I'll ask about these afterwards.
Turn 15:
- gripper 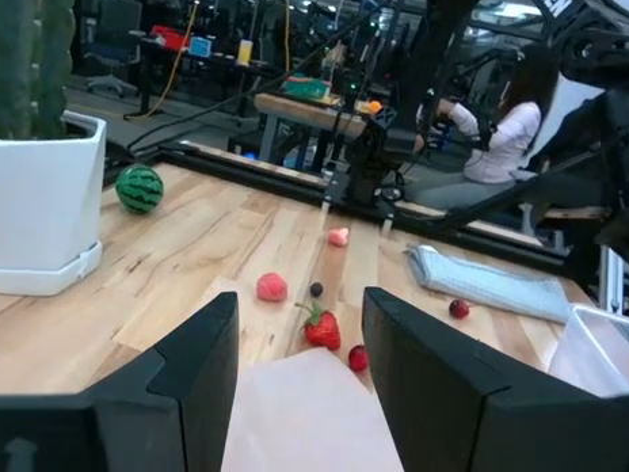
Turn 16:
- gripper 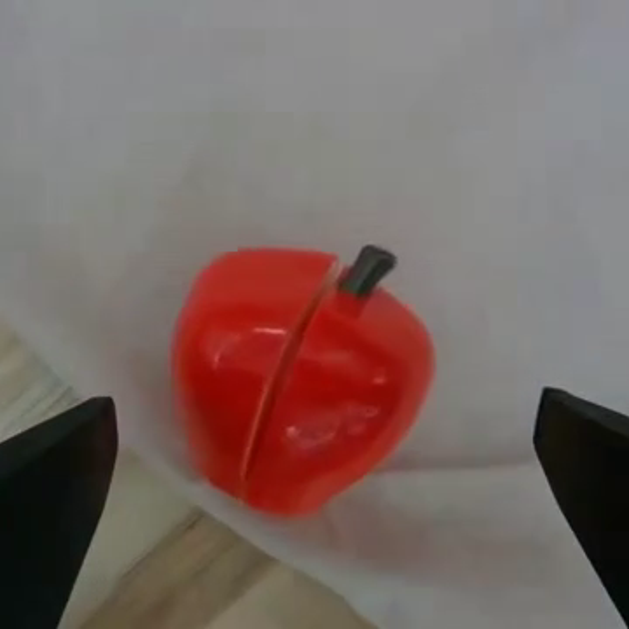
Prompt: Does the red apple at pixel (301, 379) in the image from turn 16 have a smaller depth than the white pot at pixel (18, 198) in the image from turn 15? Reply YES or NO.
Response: YES

